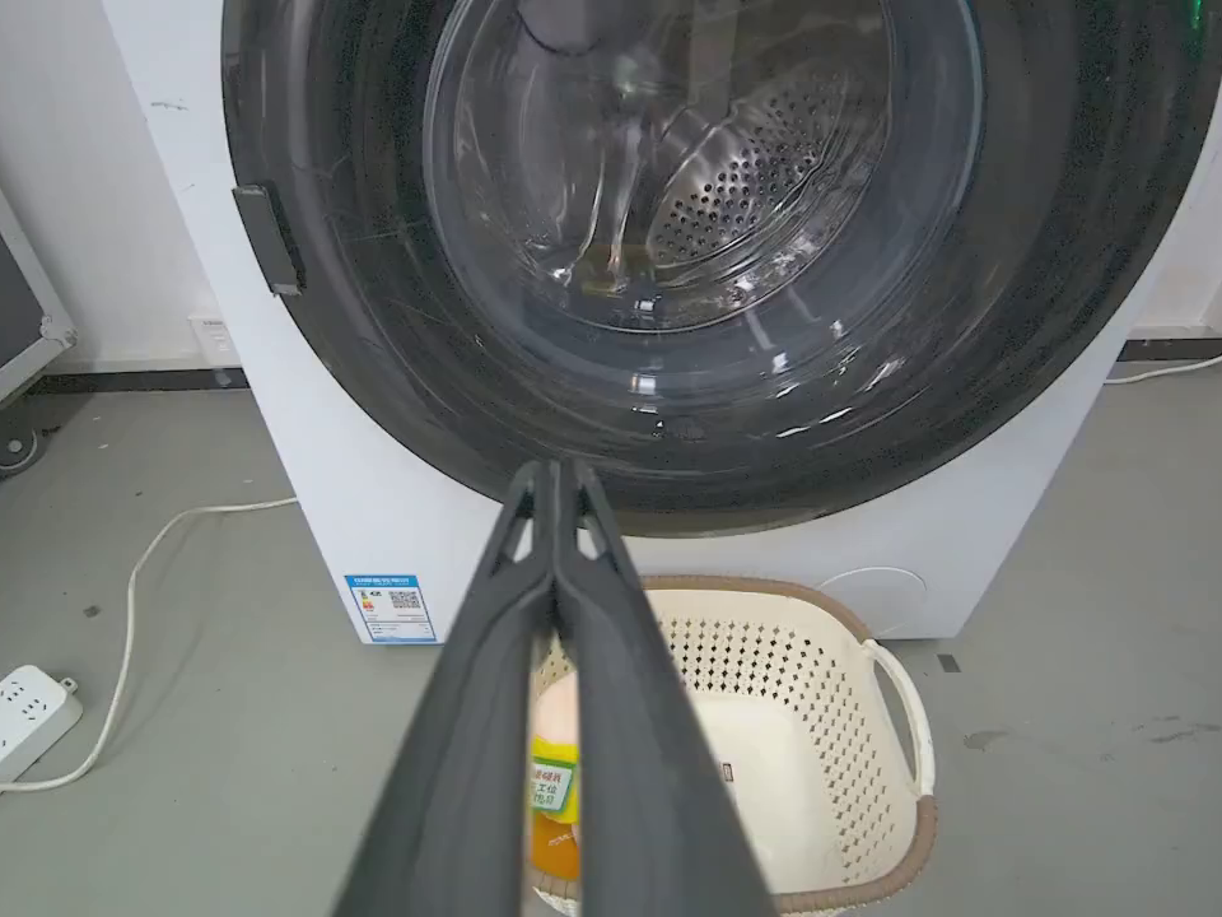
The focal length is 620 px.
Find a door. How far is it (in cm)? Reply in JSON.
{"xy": [1035, 255], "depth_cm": 32.7}
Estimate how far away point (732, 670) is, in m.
0.58
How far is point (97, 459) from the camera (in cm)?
100.9
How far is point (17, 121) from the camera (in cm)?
84.6
